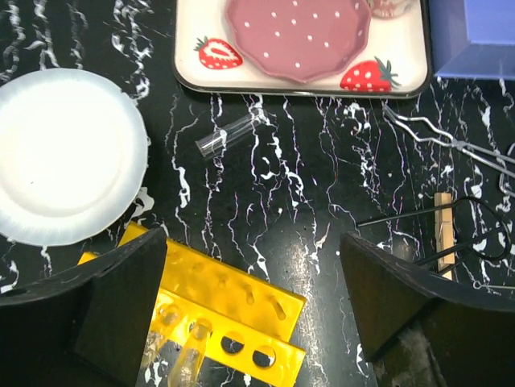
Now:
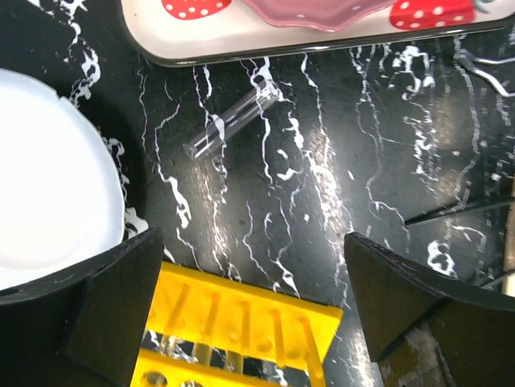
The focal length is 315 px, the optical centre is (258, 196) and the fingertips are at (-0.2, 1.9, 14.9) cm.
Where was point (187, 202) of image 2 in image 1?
[189, 187]
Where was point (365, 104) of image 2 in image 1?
[325, 134]
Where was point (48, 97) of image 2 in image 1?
[112, 92]
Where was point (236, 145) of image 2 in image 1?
[232, 150]
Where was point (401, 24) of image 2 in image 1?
[347, 88]
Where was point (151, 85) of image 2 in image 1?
[180, 104]
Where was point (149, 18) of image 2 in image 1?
[189, 64]
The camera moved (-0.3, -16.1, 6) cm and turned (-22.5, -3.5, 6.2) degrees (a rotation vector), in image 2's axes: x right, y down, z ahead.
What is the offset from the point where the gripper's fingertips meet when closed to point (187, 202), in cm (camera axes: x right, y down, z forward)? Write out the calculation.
Same point in image 1: (189, 187)
Lens distortion: small
With the camera's turn undone = (189, 187) rotated by (22.5, 3.5, -6.2) degrees = (196, 64)
Shift in y = 64 − 202 = -138 px
Pixels from centre = 64 − 196 = -132 px
Depth = (focal length × move down − pixels from centre × move ahead) ÷ shift = (315 × (-16.1) − (-132) × 6) ÷ (-138) = (-5071.5 − (-792)) ÷ (-138) = -4279.5 ÷ (-138) = 31.0 cm
Right of the camera = (x − centre x) × depth ÷ focal length = (187 − 258) × 31.0 ÷ 315 = -7.0 cm
Down from the camera = (y − centre y) × depth ÷ focal length = (202 − 196) × 31.0 ÷ 315 = 0.6 cm
Offset = (right, down, depth) − fingertips = (-7.0, 0.6, 31.0) − (-0.2, 1.9, 14.9) = (-6.8, -1.3, 16.1) cm
Between the fingers? no
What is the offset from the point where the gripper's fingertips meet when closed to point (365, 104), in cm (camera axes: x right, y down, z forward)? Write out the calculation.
Same point in image 1: (325, 134)
Lens distortion: small
With the camera's turn undone = (325, 134) rotated by (22.5, 3.5, -6.2) degrees = (344, -26)
Shift in y = -26 − 104 = -130 px
Pixels from centre = -26 − 196 = -222 px
Depth = (focal length × move down − pixels from centre × move ahead) ÷ shift = (315 × (-16.1) − (-222) × 6) ÷ (-130) = (-5071.5 − (-1332)) ÷ (-130) = -3739.5 ÷ (-130) = 28.8 cm
Right of the camera = (x − centre x) × depth ÷ focal length = (365 − 258) × 28.8 ÷ 315 = 9.8 cm
Down from the camera = (y − centre y) × depth ÷ focal length = (104 − 196) × 28.8 ÷ 315 = -8.4 cm
Offset = (right, down, depth) − fingertips = (9.8, -8.4, 28.8) − (-0.2, 1.9, 14.9) = (10.0, -10.3, 13.9) cm
Between the fingers? no
